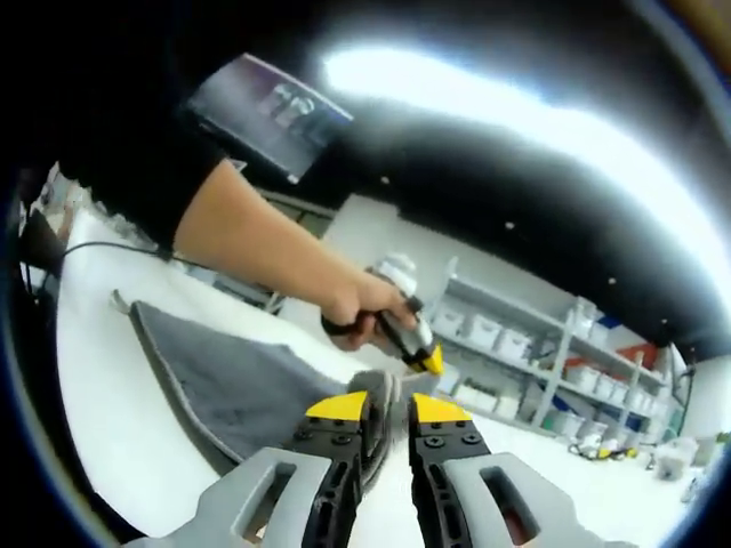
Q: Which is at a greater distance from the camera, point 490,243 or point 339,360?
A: point 490,243
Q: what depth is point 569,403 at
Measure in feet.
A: ~7.7 feet
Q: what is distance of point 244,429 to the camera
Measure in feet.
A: ~0.4 feet
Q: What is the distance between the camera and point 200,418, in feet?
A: ~0.4 feet
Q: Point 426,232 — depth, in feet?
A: ~11.6 feet
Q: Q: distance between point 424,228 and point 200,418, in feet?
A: ~12.0 feet
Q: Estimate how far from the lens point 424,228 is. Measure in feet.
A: ~11.7 feet
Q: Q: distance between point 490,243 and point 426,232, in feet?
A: ~3.3 feet
